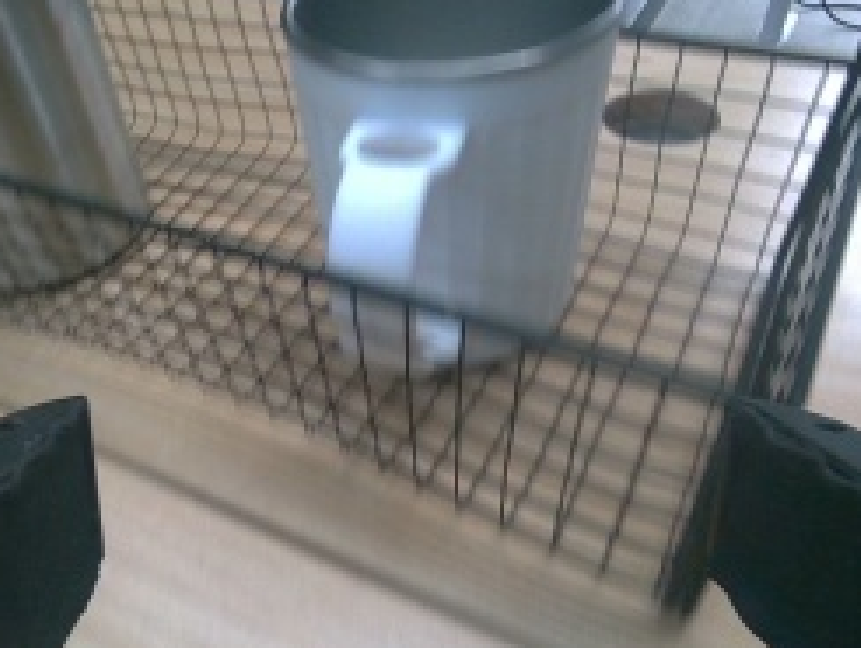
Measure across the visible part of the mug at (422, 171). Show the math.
Physical size ≈ 7.3 cm
Edges: (313, 171), (589, 171)
Size in the image = 589 - 313 = 276 px
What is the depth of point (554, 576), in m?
0.20
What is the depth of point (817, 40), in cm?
169.0
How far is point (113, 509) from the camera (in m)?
0.23
